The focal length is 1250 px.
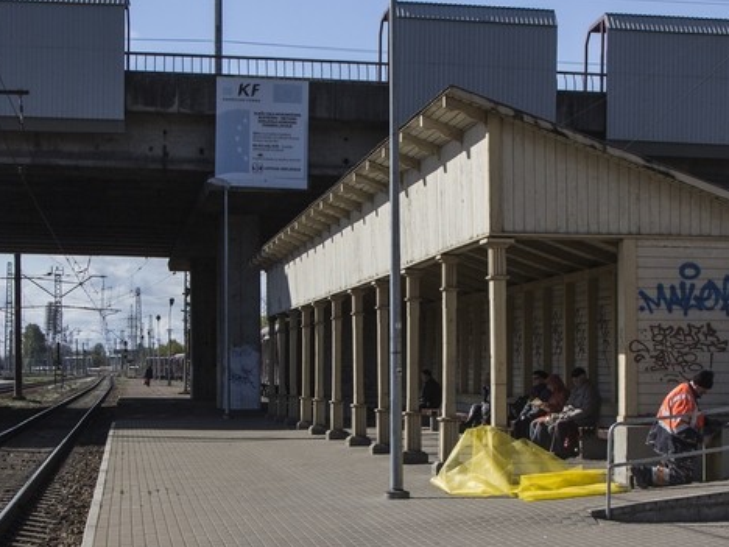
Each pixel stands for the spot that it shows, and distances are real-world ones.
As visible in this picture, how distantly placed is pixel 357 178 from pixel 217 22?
2272cm

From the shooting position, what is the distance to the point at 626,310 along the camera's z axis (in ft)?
49.0

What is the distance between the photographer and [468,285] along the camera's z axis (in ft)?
81.8

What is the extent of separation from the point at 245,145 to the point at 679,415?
22.8m

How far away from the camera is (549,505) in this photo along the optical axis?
42.2 feet

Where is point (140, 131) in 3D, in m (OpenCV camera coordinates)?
(-6.23, -3.96, 34.95)

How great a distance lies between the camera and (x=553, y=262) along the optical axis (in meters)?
19.5

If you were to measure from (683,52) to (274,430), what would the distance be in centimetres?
1562

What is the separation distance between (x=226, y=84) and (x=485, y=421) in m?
17.9

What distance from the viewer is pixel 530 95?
34512mm

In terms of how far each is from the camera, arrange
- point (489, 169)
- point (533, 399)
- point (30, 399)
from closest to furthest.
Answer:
point (489, 169) < point (533, 399) < point (30, 399)

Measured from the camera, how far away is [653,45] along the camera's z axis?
3474 centimetres

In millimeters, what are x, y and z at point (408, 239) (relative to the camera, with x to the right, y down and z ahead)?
(671, -517, 18816)

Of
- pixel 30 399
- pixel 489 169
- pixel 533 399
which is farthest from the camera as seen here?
pixel 30 399

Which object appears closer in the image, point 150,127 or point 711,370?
point 711,370

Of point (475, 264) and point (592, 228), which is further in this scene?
point (475, 264)

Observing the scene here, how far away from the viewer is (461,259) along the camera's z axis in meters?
20.1

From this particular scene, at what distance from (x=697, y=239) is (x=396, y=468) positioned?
4674mm

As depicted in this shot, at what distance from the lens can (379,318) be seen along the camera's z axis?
21.1 metres

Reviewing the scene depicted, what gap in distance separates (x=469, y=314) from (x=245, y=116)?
1067 centimetres

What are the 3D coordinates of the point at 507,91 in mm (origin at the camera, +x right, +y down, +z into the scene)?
(3945, -5044, 34432)

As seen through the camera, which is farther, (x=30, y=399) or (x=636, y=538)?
(x=30, y=399)

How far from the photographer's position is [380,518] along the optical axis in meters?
12.6
